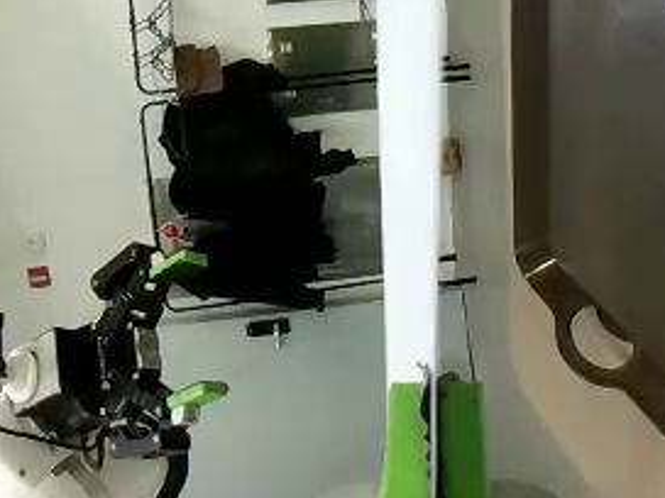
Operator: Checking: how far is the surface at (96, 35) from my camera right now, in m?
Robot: Close to 4.059 metres.
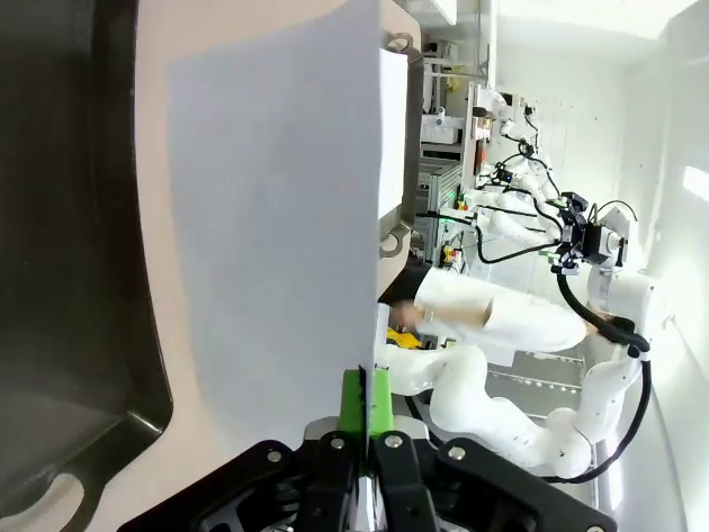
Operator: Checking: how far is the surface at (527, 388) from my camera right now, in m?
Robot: Close to 4.475 metres.
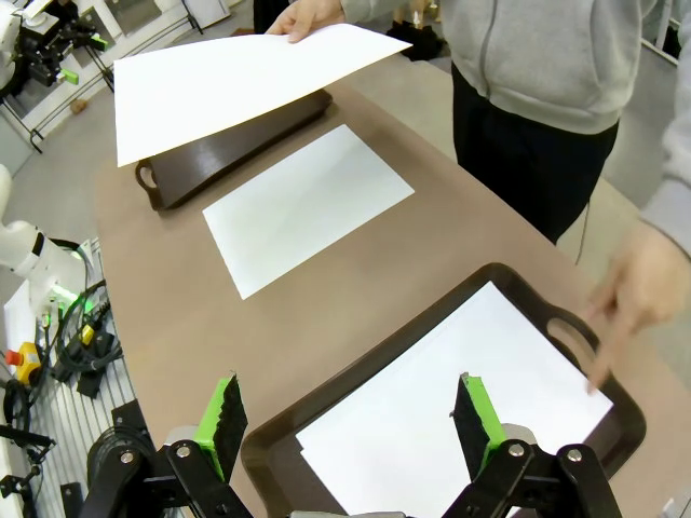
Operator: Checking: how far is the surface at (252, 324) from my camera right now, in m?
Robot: Close to 0.519 metres.
